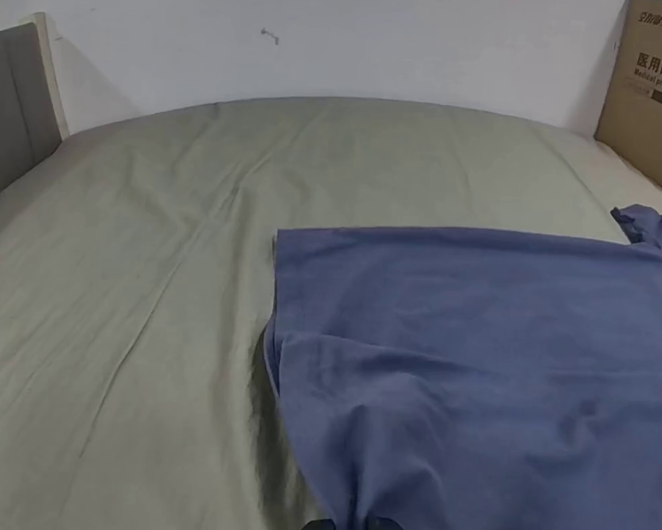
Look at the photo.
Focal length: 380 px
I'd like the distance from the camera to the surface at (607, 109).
89.8 cm.

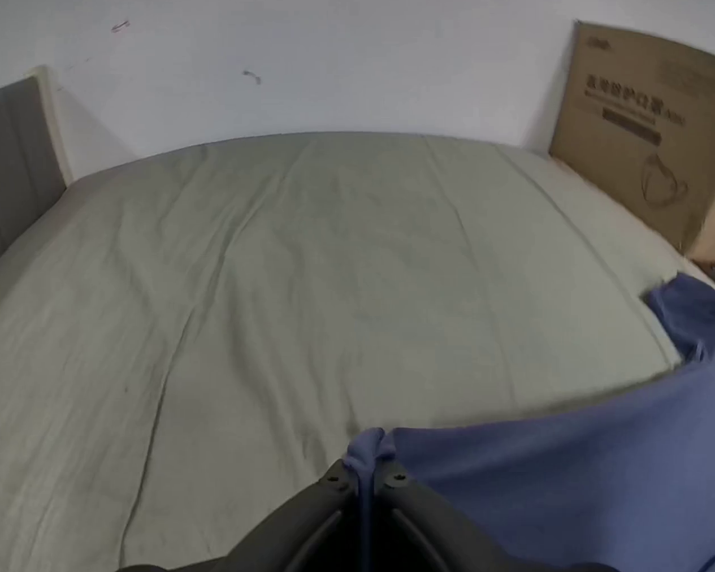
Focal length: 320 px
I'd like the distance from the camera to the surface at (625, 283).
34.1 cm.

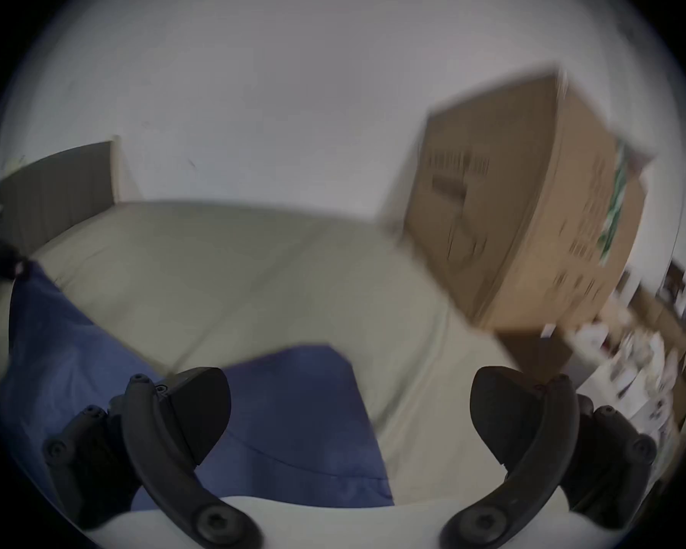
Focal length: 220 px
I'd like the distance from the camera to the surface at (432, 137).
57.4 cm.

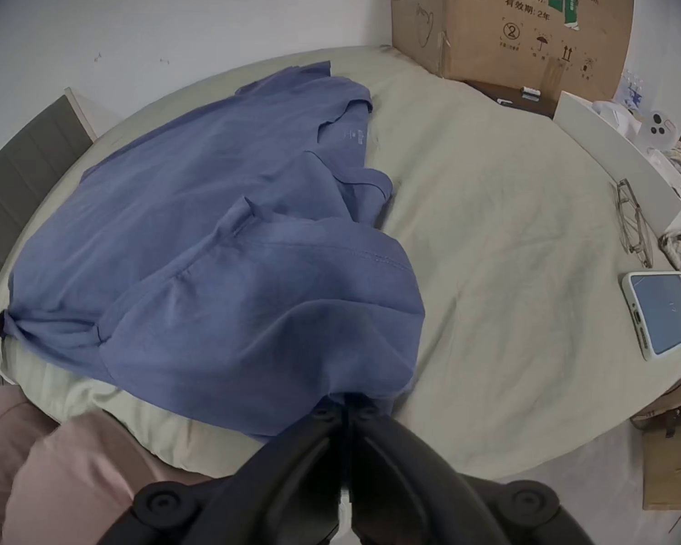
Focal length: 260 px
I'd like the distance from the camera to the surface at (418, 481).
4.9 cm.

